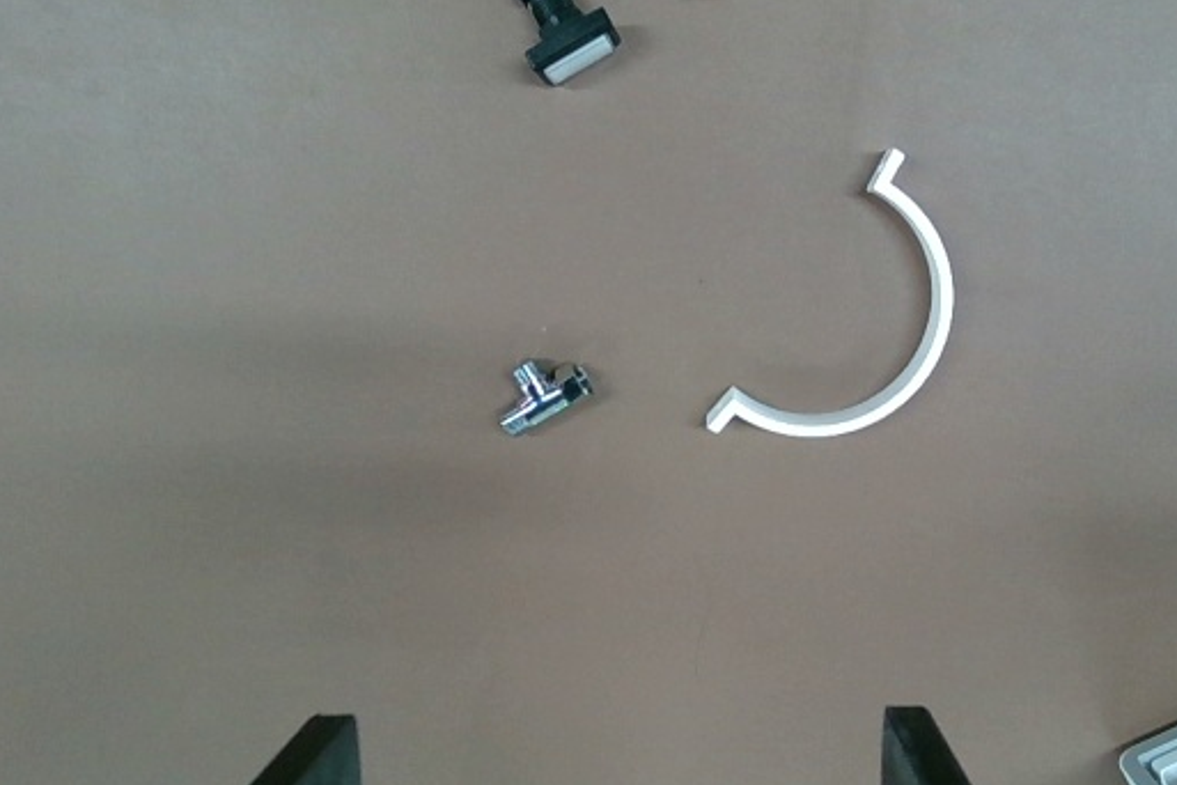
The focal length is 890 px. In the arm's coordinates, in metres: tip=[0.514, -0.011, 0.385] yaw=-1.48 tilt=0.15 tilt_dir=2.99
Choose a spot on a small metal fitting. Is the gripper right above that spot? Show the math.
Small metal fitting: at (544, 393)
Going straight down, the gripper lands at: (686, 350)
Error right in the image ≈ -0.084 m
Error up in the image ≈ -0.021 m
Image right, in the arm's axes = (cos(yaw), sin(yaw)) = (cos(-1.48), sin(-1.48)) = (0.091, -0.996)
Image up, in the arm's axes = (-sin(yaw), cos(yaw)) = (0.996, 0.091)
Move = error right * image right + error up * image up = -0.084 * (0.091, -0.996) + (-0.021) * (0.996, 0.091) = (-0.029, 0.082) m
New position = tip + move = (0.514, -0.011) + (-0.029, 0.082) = (0.485, 0.071) m
Length of the move = sqrt((-0.029)^2 + 0.082^2) = 0.087 m
Lined up (within 0.02 m)? 0.087 >= 0.02, so no
